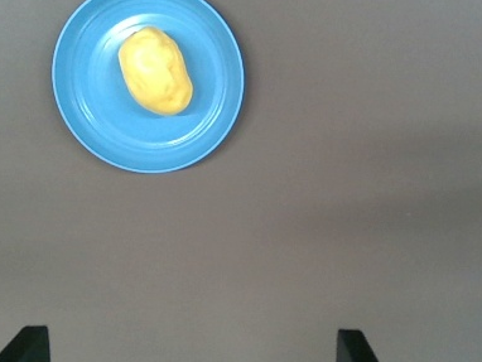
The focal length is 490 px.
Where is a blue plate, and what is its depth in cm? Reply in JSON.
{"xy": [139, 140], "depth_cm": 53.6}
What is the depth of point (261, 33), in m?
0.518
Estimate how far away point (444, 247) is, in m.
0.580
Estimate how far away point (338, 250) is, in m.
0.581
